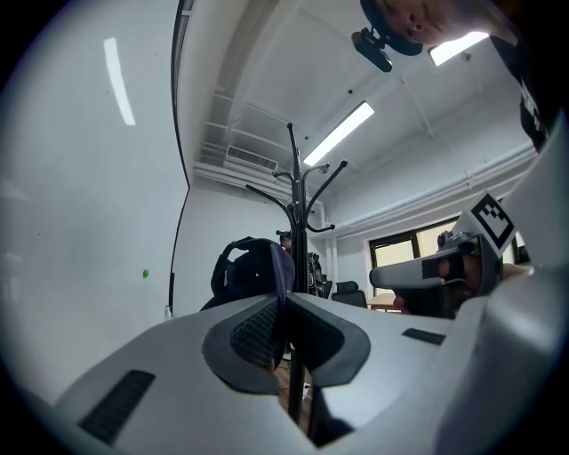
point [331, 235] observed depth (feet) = 9.8
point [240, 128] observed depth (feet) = 6.4
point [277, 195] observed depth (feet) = 9.0
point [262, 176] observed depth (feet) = 7.8
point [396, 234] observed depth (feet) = 7.8
